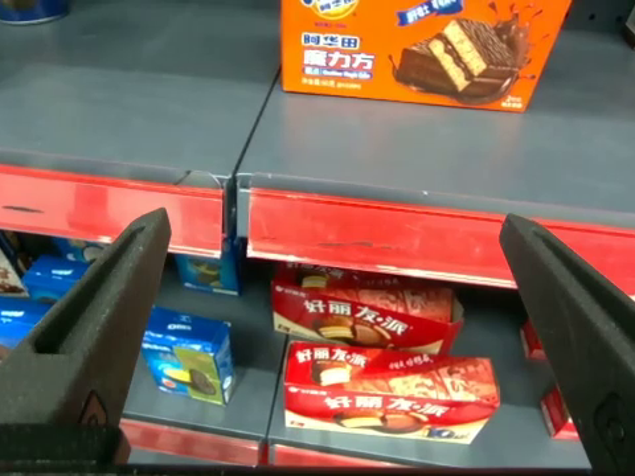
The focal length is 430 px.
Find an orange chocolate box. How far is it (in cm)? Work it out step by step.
Position in the image: (379, 392)
Opposite edges: (285, 383), (500, 403)
Apparent size = sqrt((500 - 285)^2 + (403 - 383)^2) = 216 px
Physical size: about 21.3 cm
Distance from the camera = focal length * physical size / apparent size = 430 * 21.3 / 216 = 42.4 cm
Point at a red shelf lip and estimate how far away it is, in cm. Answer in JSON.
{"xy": [37, 200], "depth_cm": 23.3}
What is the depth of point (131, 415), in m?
0.509
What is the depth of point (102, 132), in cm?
24.5
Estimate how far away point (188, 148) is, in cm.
23.4
